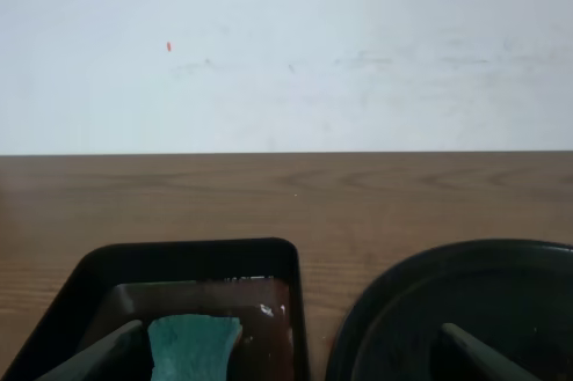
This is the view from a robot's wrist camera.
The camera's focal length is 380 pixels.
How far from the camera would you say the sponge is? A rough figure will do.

26 cm.

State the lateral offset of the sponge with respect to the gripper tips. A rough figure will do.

7 cm left.

